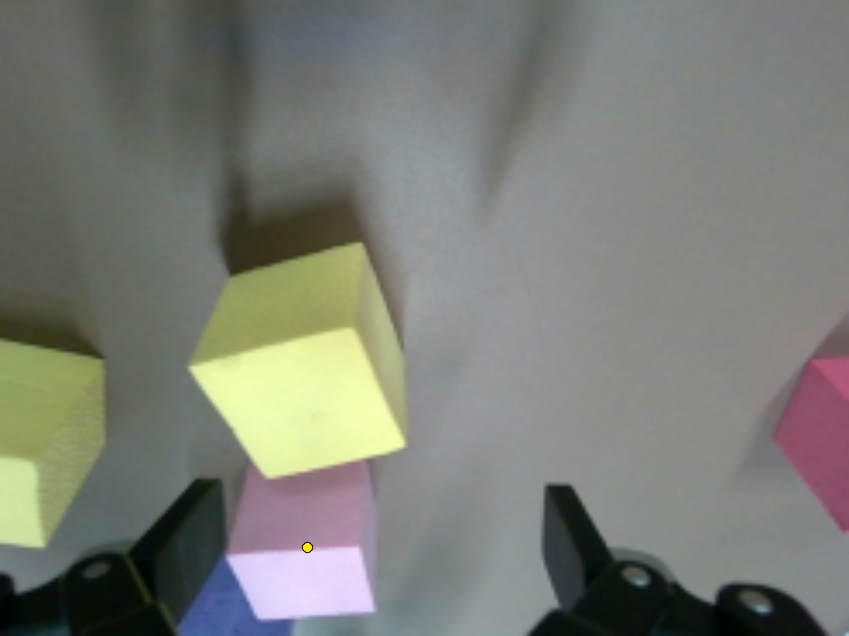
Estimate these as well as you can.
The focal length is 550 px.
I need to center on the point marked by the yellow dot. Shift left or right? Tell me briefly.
left

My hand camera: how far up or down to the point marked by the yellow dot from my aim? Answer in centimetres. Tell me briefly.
5.2cm down in the wrist view.

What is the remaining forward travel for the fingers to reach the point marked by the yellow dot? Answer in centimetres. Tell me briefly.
7.3cm from the fingertips.

